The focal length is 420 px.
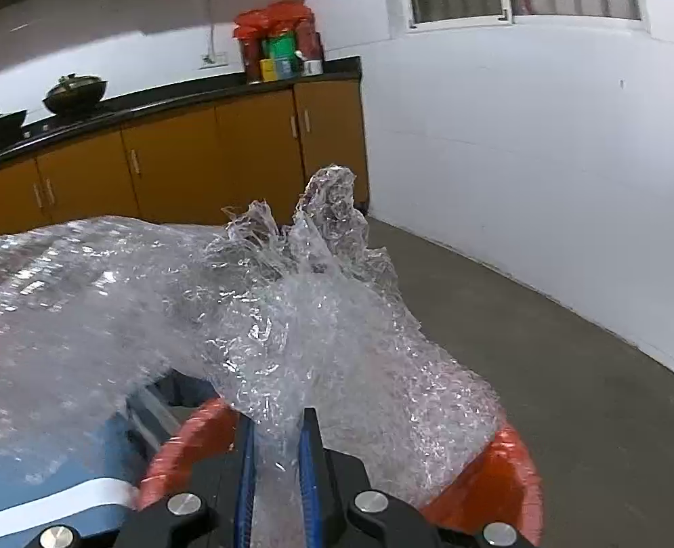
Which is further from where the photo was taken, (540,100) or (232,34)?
(232,34)

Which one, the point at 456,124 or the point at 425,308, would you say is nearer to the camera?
the point at 425,308

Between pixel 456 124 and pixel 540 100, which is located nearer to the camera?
pixel 540 100

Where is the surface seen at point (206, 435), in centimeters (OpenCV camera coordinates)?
(-10.5, 13.1, 31.0)

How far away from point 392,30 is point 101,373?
1929mm

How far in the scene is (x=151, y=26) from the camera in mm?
1809

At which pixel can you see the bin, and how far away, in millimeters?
[516,488], 244 millimeters

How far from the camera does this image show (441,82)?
5.055ft

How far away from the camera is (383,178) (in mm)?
2084

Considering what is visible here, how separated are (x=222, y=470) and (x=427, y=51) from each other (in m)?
1.799

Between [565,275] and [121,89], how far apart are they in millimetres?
2205

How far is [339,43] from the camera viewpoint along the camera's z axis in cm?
199.4

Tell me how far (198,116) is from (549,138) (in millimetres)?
1367

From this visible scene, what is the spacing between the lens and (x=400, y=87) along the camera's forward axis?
5.748 ft

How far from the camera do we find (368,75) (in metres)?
1.899

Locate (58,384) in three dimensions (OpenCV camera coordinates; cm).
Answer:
(-11.6, 4.4, 14.2)

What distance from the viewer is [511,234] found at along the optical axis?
4.895 feet

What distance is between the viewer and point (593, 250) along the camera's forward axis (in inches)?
46.75
